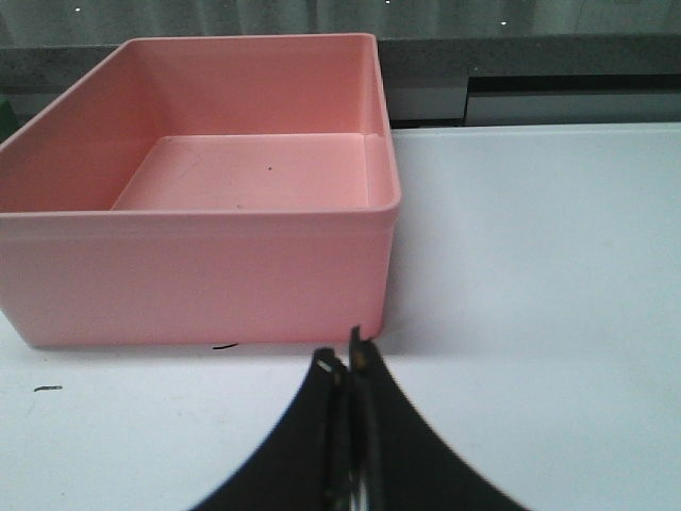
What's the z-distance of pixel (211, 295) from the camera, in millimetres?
288 millimetres

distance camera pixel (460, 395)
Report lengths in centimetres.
28.6 centimetres

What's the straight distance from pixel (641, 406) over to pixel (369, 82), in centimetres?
34.5 centimetres

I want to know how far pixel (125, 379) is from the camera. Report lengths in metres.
0.300 metres

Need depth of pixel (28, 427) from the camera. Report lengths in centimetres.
27.7 centimetres

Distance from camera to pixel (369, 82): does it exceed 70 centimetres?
no

